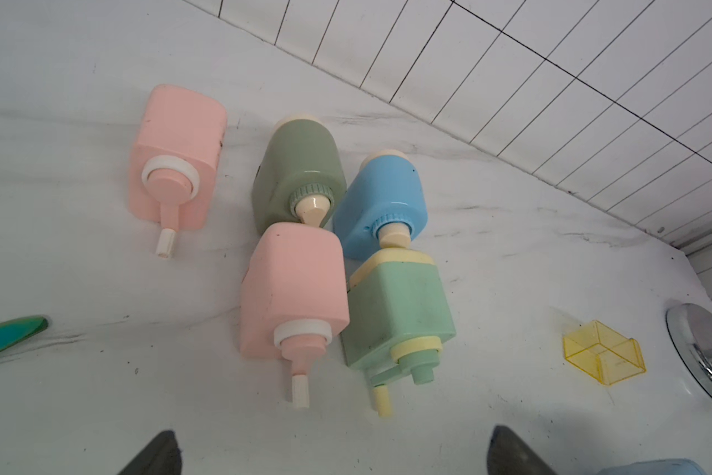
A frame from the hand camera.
Q: Tell me how far the end effector's fingertips are from the bright blue sharpener at pixel (x=379, y=214). (in cm) Number only.
A: 21.9
Q: Is the pink sharpener at pixel (x=176, y=150) at a distance of less than 8 centimeters from the tips of the gripper fingers? (yes/no)
A: No.
